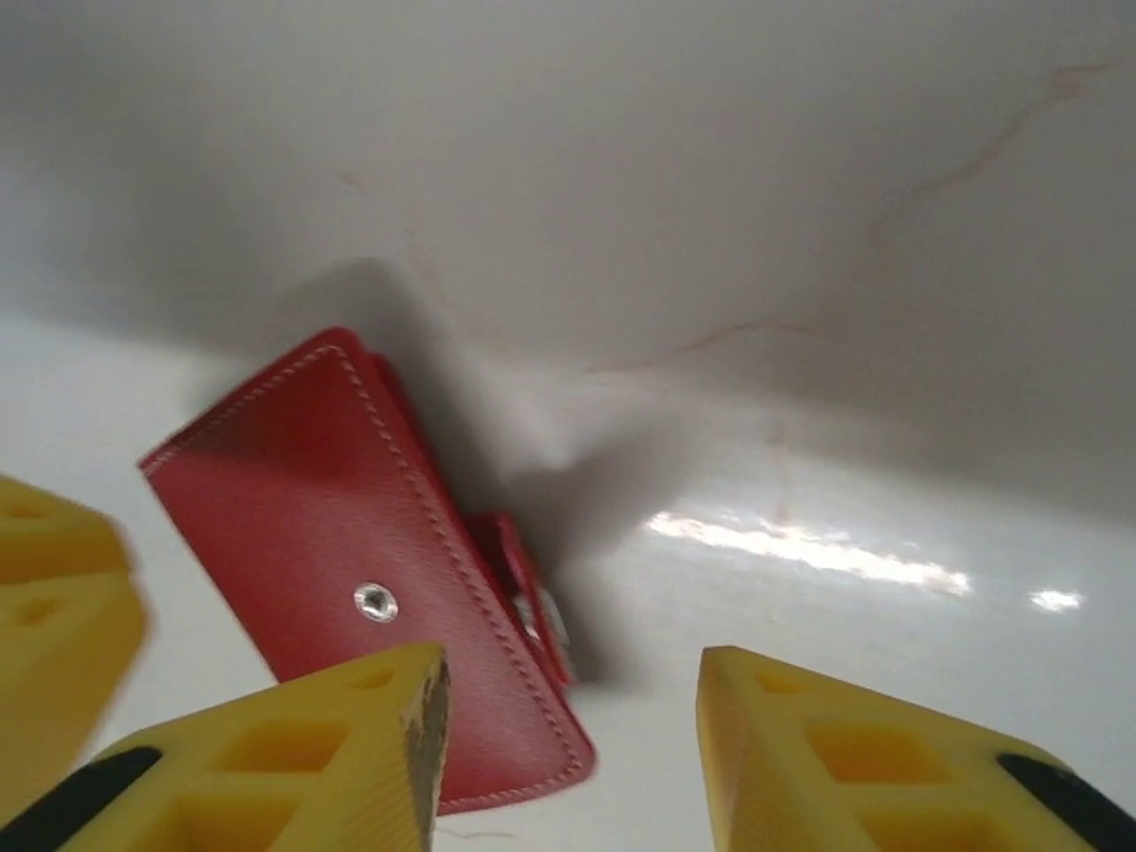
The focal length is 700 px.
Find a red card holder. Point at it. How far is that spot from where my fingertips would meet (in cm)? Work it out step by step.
Where the fingertips would meet: at (574, 675), depth ≈ 9.4 cm
Red card holder: at (302, 489), depth ≈ 14.4 cm
Ahead = object depth - fingertip depth = 14.4 - 9.4 = 5.0 cm
Right of the fingertips ≈ -5.6 cm
Down from the fingertips ≈ -2.1 cm
Distance = sqrt(ahead^2 + right^2 + down^2) = sqrt(5.0^2 + (-5.6)^2 + (-2.1)^2) = 7.8 cm
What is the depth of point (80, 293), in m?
0.184
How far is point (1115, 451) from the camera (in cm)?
10.3
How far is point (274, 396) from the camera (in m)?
0.138
